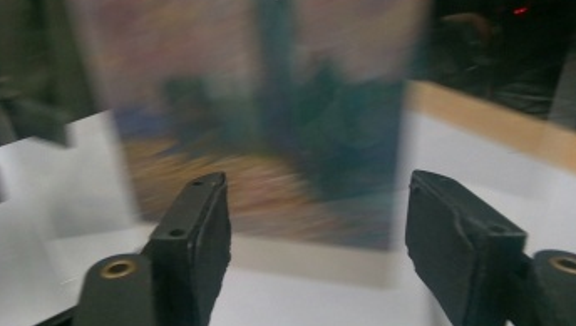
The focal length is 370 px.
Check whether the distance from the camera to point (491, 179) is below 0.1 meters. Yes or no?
No.
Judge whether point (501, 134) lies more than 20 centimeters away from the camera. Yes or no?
Yes.
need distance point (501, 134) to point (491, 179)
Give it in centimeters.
9.8 centimeters.
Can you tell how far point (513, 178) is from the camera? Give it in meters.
0.306 meters.
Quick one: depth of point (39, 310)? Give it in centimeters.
24.3 centimeters.
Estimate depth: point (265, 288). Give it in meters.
0.241 meters.
